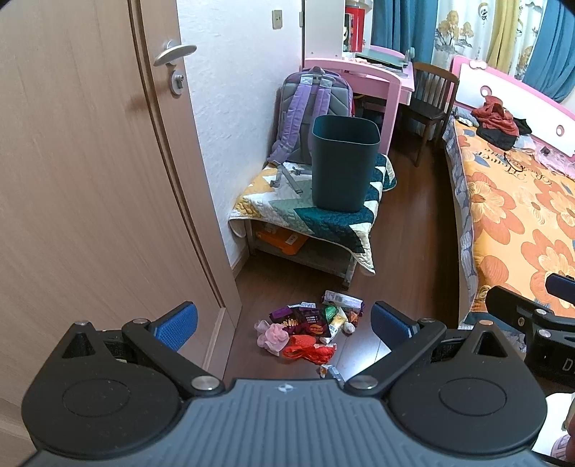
nearer the camera? pixel x=362, y=215 or pixel x=72, y=167
Return JSON.
Answer:
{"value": "pixel x=72, y=167"}
Please tell me the depth of pixel x=79, y=178 as seen from the camera. Report lengths in mm. Return JSON.
Answer:
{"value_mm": 276}
Need the camera-distance difference: pixel x=251, y=294 minus pixel x=321, y=340. Report lengths in mm. Return JSON.
Answer:
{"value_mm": 183}
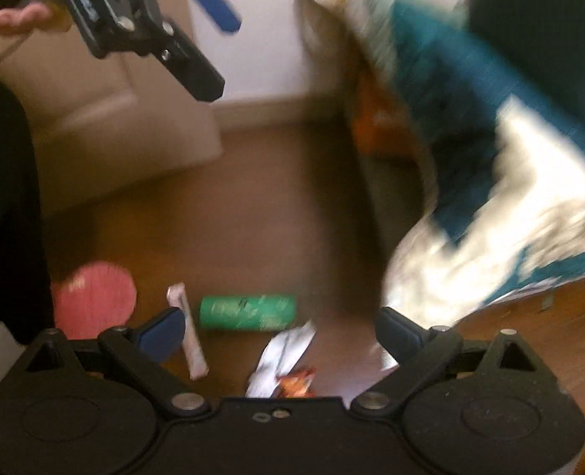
nearer the camera? pixel x=519, y=43 or pixel x=526, y=329
Return JSON.
Answer:
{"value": "pixel x=519, y=43"}
Please tell me the depth of pixel x=105, y=42 as seen from the camera. Report lengths in mm. Return JSON.
Answer:
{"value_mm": 100}
Need the camera-distance difference: pixel x=380, y=156 minus pixel x=451, y=91. Report lengths in mm. Return JSON.
Answer:
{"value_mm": 292}
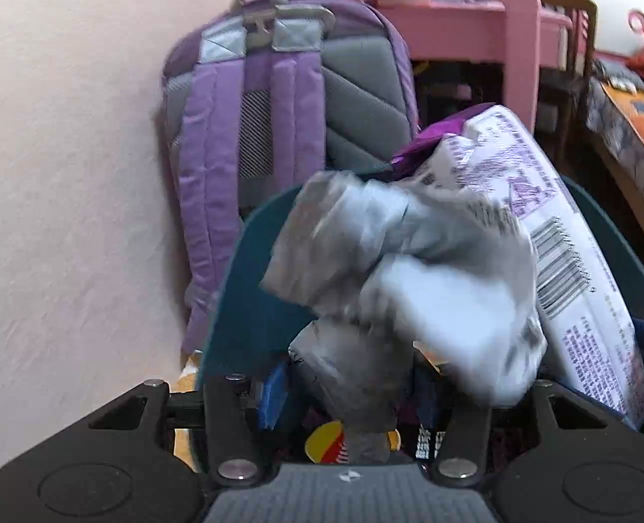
nearer the camera? pixel x=280, y=70 or pixel x=239, y=338
Return JSON.
Answer:
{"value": "pixel x=239, y=338"}
Please tell me the depth of pixel x=433, y=37 as seen from the camera. Report lengths in mm. Return JSON.
Answer:
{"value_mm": 513}
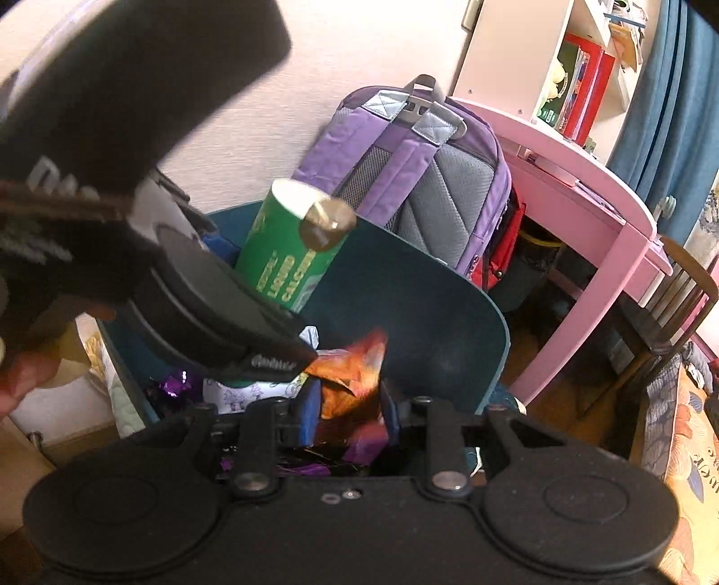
nearer the camera? pixel x=330, y=165 or pixel x=406, y=267
Return JSON.
Answer:
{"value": "pixel x=406, y=267"}
Please tell me the depth of pixel x=404, y=218 as seen from the camera. Report lengths in mm. Return JSON.
Answer:
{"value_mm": 403}
